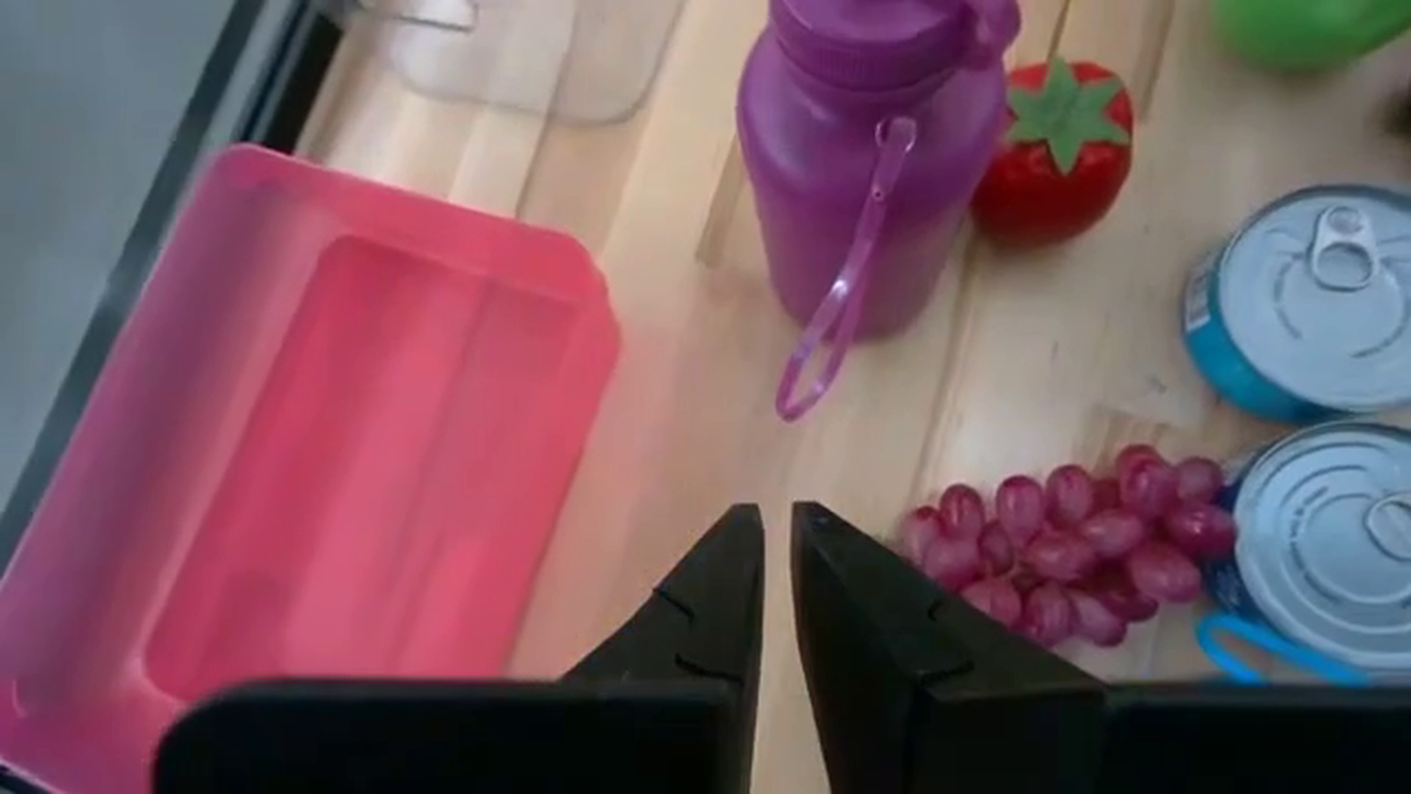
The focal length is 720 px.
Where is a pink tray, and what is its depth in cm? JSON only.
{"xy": [331, 442], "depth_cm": 34.1}
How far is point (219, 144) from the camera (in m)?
0.37
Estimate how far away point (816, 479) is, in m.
0.30
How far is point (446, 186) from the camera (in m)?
0.36
